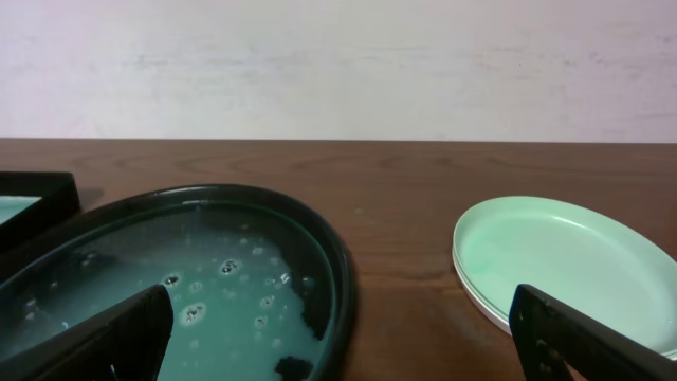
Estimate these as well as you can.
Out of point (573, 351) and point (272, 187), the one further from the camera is point (272, 187).
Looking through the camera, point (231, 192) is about 44.2 centimeters away.
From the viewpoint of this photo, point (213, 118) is 62.1 centimeters away.
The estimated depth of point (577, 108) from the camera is 55.1 centimeters.
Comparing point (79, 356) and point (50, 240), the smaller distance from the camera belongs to point (79, 356).
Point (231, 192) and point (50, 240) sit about 20.1 centimeters from each other.
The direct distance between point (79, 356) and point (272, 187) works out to 42.6 centimeters.
